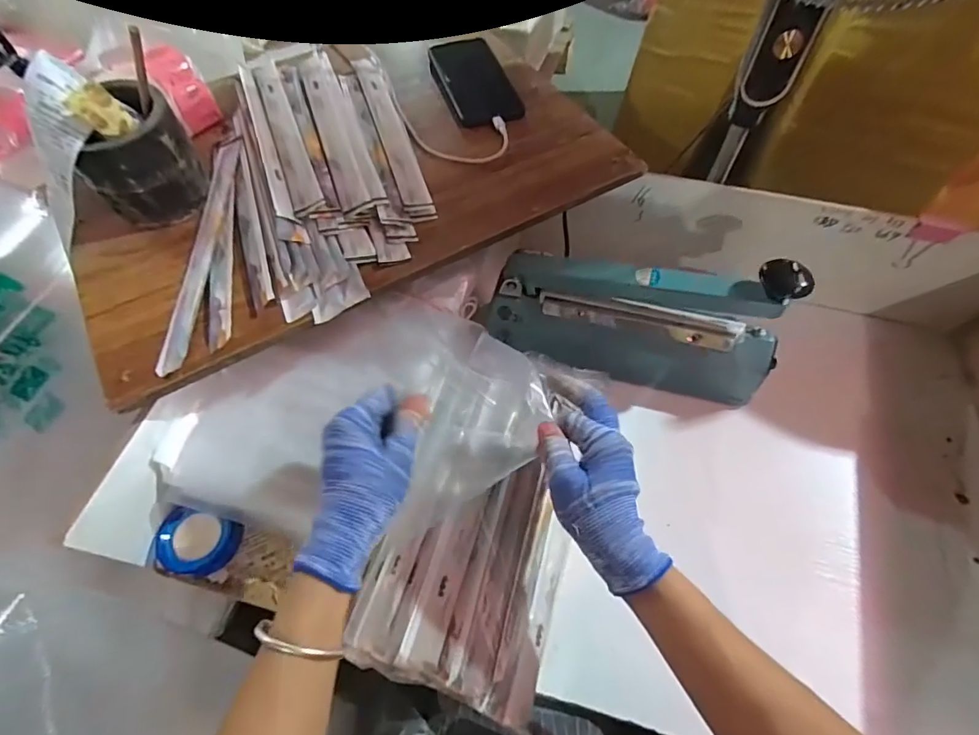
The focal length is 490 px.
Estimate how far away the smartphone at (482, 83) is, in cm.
58.8
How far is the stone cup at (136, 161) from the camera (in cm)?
45.9
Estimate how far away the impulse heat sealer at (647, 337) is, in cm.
51.4
